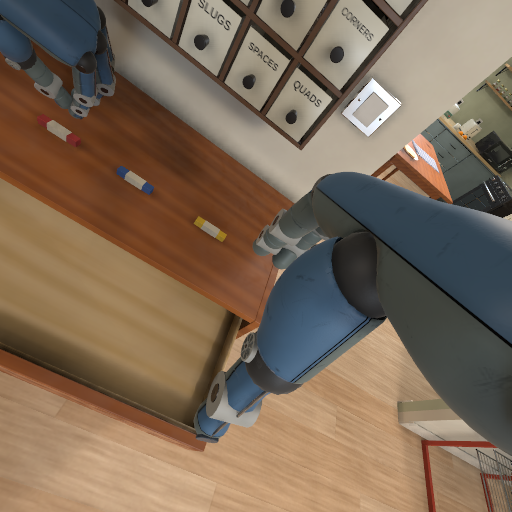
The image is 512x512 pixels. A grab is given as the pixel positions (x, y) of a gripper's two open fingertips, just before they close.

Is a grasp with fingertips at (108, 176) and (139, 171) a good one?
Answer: Yes

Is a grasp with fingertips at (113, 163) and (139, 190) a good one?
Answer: No

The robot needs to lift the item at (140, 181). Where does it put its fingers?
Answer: [[116, 184], [153, 181]]

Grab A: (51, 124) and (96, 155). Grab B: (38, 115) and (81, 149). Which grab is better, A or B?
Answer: B

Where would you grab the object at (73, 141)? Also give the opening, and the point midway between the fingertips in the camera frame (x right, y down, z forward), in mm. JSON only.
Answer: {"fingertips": [[34, 116], [82, 148]], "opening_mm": 89, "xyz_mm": [-357, -224, 493]}

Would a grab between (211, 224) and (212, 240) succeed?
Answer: Yes

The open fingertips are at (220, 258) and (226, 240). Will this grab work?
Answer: No

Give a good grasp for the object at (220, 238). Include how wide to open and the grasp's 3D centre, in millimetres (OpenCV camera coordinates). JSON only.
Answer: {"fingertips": [[196, 235], [220, 225]], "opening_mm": 68, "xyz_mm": [-98, -54, 567]}

